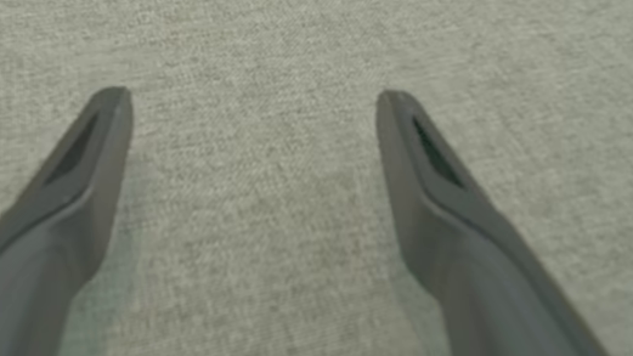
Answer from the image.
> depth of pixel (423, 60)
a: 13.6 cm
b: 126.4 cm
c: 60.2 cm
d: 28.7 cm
a
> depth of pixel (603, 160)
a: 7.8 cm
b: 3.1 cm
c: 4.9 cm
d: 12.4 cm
d
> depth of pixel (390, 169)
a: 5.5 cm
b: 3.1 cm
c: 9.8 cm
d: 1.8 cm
c
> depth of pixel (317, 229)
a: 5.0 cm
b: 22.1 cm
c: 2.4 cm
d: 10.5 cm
d
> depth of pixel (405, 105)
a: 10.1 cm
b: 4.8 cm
a
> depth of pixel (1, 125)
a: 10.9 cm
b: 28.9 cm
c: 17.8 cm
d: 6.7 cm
a
